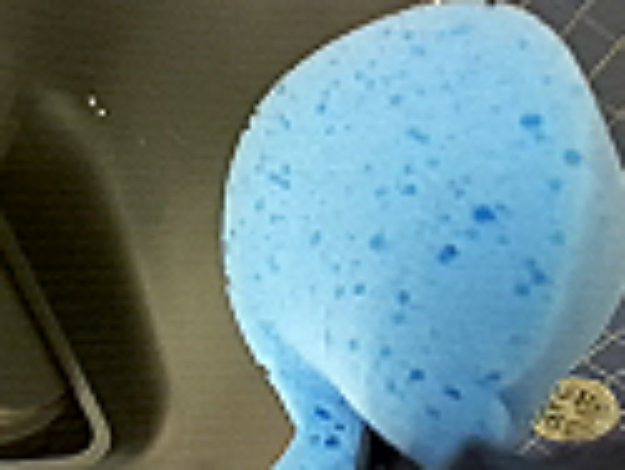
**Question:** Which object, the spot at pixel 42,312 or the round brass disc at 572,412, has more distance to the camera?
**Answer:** the round brass disc at 572,412

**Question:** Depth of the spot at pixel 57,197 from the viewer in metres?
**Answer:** 0.243 metres

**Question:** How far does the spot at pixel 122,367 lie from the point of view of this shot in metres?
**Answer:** 0.270 metres

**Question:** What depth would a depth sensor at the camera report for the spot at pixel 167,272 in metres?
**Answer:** 0.260 metres

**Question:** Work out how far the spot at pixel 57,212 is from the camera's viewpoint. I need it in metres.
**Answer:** 0.243 metres

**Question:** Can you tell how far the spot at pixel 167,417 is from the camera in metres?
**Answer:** 0.287 metres

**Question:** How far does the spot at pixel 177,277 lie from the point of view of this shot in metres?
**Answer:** 0.260 metres

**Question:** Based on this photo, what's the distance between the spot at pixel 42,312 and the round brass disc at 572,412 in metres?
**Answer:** 0.695 metres

